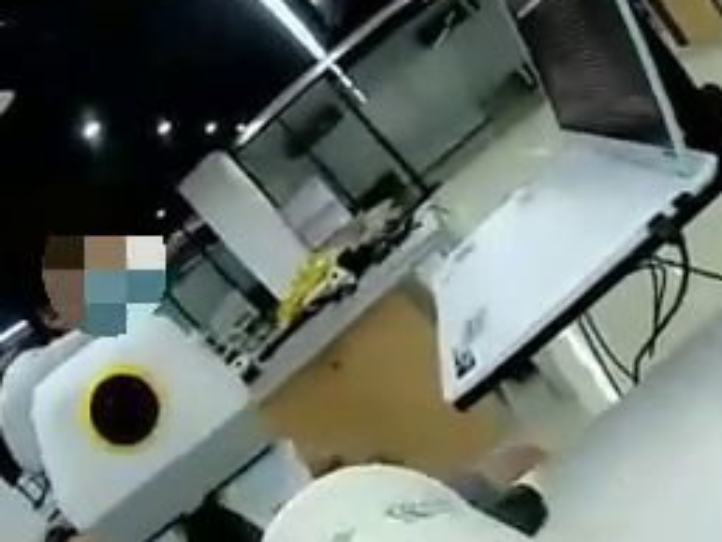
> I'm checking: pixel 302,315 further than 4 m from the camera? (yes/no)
no
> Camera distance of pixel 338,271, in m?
2.059 m
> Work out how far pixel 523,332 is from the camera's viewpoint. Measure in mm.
411 mm
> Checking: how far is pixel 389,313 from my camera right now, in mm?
1783 mm
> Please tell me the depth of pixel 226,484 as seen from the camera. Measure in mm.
185 mm
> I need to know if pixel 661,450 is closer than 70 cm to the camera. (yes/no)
yes
